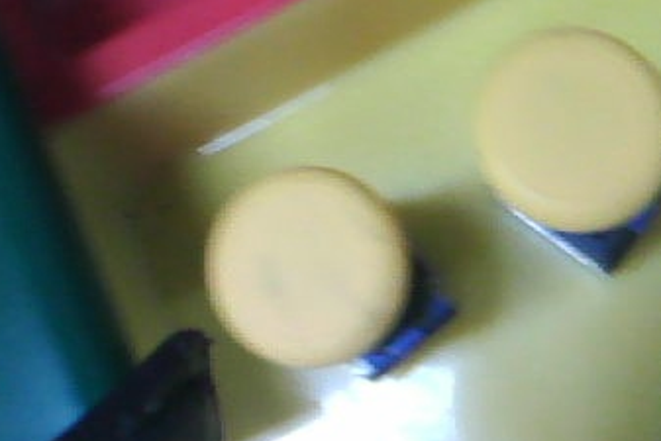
The z-distance from the camera to the yellow button at pixel (306, 261) is 18.2 centimeters.
To fit around the yellow button at pixel (306, 261), the fingers should spread 3.9 centimeters.
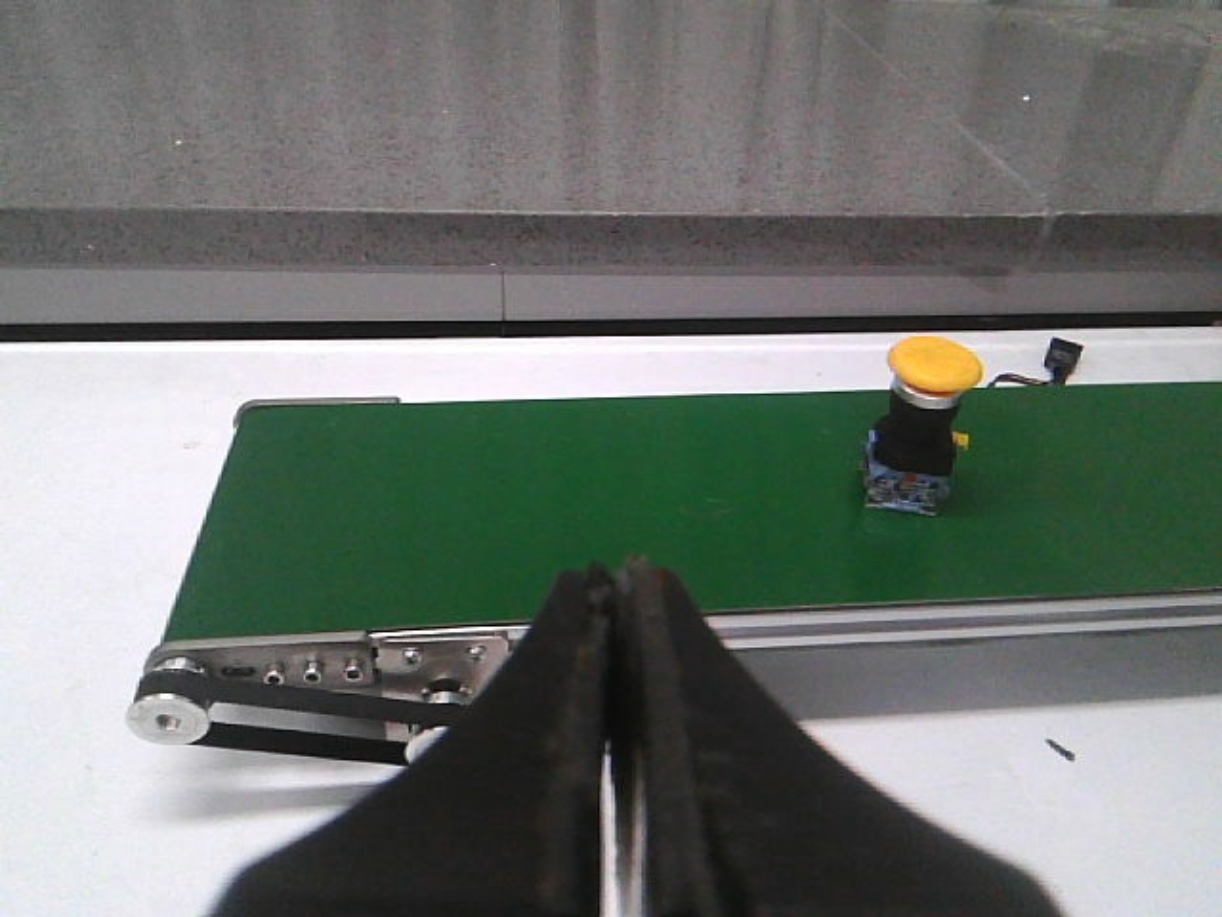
The z-distance from the camera to the yellow button at pixel (930, 363) is 39.5 centimeters.
